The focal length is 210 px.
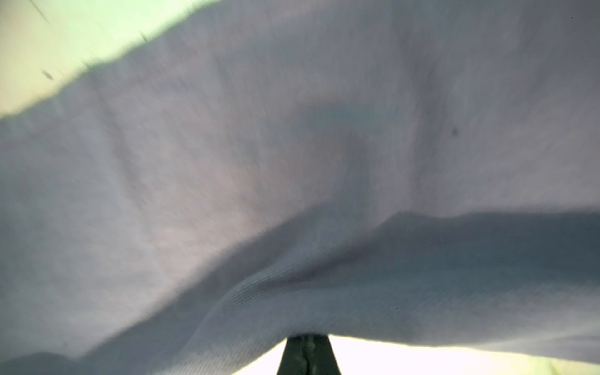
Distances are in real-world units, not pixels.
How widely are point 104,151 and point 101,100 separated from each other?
0.03 m

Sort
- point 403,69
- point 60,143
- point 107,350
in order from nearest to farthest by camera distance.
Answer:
1. point 403,69
2. point 60,143
3. point 107,350

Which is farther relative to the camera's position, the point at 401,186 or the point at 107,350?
the point at 107,350

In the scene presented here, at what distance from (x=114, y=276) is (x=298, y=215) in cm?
12.2

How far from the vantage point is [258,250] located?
0.382ft

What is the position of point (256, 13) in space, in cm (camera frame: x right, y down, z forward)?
(-2.2, -7.7, 9.5)

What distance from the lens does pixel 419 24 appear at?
8.8 centimetres

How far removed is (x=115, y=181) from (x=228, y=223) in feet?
0.22

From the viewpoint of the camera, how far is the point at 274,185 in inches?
4.28

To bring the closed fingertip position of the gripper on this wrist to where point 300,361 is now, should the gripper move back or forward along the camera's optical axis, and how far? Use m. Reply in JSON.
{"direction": "back", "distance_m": 0.031}

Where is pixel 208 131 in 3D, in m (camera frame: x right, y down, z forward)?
(-0.049, -0.030, 0.107)

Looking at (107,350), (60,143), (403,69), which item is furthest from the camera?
(107,350)

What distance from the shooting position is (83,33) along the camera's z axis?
0.350 feet

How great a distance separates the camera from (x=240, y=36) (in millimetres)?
98

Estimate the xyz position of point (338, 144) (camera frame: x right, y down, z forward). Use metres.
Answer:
(0.016, -0.023, 0.101)

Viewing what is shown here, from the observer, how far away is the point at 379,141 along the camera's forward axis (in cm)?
9.8

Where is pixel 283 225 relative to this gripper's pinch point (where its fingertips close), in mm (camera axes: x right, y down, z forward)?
(-10, -35, 18)

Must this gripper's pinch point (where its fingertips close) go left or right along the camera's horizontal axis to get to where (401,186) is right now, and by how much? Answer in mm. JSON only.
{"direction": "right", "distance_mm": 47}

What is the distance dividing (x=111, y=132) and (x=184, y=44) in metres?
0.06

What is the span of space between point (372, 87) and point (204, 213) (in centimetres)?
10.4

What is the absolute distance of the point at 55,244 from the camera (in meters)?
0.13

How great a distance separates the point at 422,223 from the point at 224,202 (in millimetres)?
101

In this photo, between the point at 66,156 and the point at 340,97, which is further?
the point at 66,156

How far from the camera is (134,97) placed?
10.9 cm

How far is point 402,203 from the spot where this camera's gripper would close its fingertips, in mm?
68

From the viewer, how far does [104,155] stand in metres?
0.12
